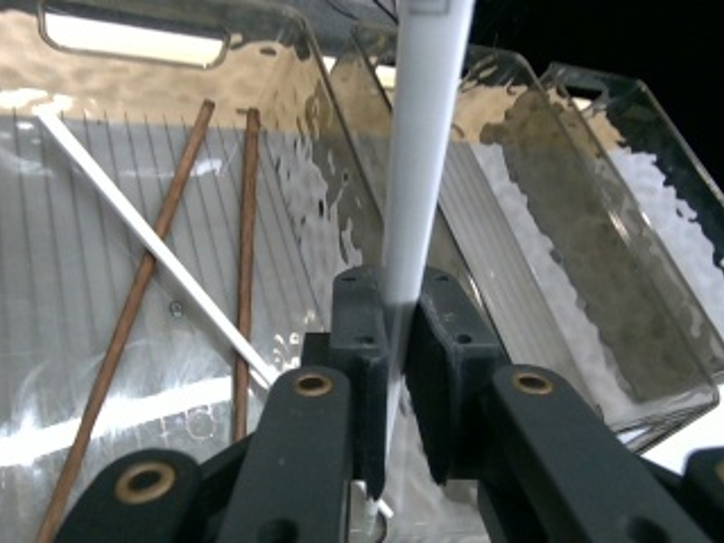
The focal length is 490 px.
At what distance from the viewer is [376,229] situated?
217 mm

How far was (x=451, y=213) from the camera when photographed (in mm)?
358

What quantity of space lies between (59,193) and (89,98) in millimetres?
61

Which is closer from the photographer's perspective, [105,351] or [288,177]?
[105,351]

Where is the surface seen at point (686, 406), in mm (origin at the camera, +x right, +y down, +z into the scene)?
(186, 77, 284)

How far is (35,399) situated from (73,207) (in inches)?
3.54

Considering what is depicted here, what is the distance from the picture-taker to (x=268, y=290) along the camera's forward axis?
0.256 metres

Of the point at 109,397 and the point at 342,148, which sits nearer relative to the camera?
the point at 109,397

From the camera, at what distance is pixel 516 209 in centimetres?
37.9

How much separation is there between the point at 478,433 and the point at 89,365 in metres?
0.178

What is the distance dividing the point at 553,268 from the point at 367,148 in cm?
17.2

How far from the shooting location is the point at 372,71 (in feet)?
0.872

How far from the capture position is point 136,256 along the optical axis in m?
0.230

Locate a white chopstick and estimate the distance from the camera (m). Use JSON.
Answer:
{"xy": [421, 145], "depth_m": 0.073}

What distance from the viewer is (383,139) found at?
0.854ft

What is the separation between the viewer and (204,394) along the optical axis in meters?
0.217

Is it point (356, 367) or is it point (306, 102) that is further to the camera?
point (306, 102)

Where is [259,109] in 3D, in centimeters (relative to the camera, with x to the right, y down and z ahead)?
(-6.3, -9.9, 29.8)
